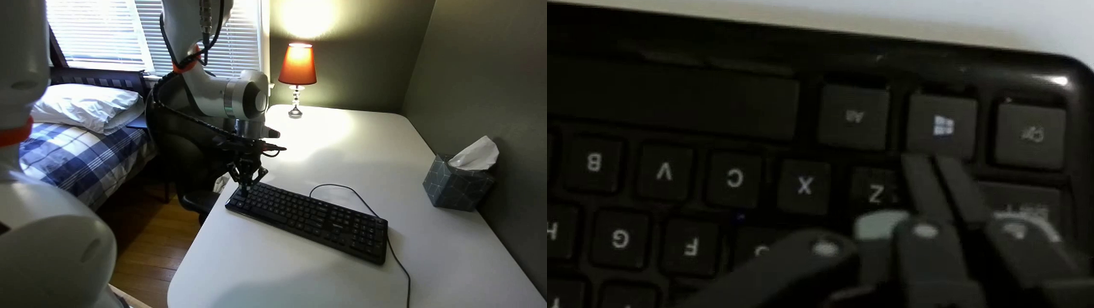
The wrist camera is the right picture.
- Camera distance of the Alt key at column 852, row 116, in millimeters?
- 190 mm
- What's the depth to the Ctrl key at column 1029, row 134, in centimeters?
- 18.8 cm
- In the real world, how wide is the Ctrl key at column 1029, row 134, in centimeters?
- 1.9 cm
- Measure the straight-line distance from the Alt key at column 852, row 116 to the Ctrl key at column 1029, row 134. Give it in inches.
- 1.9 in
